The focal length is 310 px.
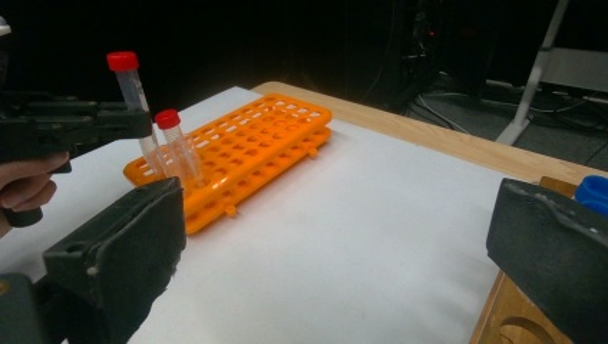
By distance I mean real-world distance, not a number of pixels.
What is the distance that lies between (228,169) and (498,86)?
6.864 ft

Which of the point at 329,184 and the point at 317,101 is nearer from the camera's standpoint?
the point at 329,184

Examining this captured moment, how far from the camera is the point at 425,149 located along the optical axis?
0.41 metres

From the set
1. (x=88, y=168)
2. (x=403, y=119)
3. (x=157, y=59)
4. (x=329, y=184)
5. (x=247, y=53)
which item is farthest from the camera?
(x=247, y=53)

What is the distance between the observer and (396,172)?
37.7 centimetres

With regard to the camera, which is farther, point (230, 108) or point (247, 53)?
point (247, 53)

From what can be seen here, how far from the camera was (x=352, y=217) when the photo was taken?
12.90 inches

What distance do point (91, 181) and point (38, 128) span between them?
22.1 cm

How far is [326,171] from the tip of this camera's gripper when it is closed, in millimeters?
282

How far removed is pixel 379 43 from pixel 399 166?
122.6 centimetres

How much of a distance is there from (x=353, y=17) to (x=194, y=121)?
1.16 metres

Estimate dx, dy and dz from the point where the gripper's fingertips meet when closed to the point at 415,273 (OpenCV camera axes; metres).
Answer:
(0.088, 0.081, 0.156)

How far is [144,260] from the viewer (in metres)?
0.07

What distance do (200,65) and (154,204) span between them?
1.25 metres

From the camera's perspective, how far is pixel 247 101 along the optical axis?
1.912ft

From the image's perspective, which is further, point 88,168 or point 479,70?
point 479,70

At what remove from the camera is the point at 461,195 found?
1.106 ft

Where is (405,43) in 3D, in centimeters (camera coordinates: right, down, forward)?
(54.8, -69.0, 167.4)

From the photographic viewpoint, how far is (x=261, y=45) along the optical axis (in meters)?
1.50

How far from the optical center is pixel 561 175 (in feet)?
1.23

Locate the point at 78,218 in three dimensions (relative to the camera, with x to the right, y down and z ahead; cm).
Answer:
(-26.4, 5.5, 36.3)

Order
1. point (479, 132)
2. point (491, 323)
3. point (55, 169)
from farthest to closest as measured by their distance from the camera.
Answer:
point (479, 132)
point (55, 169)
point (491, 323)

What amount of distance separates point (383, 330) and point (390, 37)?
1399 mm

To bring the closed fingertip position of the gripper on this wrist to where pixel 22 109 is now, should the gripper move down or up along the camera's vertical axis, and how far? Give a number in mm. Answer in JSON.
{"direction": "up", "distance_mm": 57}

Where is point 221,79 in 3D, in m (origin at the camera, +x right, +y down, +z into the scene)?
(-0.344, -0.387, 1.310)

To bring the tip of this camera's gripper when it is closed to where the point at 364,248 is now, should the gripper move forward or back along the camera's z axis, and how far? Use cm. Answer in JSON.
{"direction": "forward", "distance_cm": 18.2}

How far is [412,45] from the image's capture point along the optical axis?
69.13 inches
